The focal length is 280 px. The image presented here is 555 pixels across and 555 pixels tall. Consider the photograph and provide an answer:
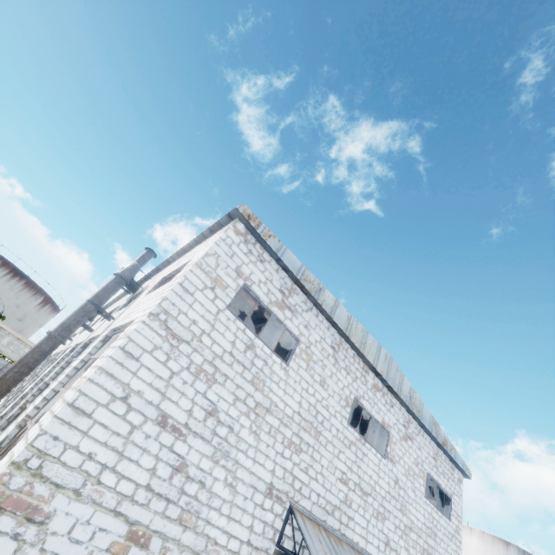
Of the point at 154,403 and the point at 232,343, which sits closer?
the point at 154,403

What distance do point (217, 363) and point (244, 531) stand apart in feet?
13.4

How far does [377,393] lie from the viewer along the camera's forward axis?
11883mm

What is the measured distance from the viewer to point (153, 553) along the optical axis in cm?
557

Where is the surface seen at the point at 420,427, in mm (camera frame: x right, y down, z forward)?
(6968, 7349, 13555)

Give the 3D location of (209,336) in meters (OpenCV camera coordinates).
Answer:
(-1.82, 1.59, 7.41)

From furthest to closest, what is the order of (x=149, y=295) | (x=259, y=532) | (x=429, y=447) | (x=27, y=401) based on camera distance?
1. (x=429, y=447)
2. (x=27, y=401)
3. (x=149, y=295)
4. (x=259, y=532)

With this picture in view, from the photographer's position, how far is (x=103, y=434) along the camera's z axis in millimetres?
5477

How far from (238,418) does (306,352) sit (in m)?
3.23

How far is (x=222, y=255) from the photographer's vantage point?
27.2ft

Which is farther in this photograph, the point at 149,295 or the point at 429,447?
the point at 429,447

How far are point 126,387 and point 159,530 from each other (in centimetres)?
298

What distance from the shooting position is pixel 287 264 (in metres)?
9.59

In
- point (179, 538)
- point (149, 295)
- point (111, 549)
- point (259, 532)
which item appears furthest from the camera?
point (149, 295)

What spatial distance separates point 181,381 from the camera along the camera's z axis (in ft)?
21.9

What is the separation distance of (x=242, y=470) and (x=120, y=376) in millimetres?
3981

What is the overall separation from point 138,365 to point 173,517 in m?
3.30

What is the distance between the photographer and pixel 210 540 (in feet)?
20.7

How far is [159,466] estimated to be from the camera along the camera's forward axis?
597 centimetres

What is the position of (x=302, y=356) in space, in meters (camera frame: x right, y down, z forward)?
(0.84, 2.71, 9.47)

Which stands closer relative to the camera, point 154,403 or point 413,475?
point 154,403

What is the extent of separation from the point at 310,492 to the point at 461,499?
12.0 m

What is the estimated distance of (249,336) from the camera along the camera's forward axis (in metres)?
8.25
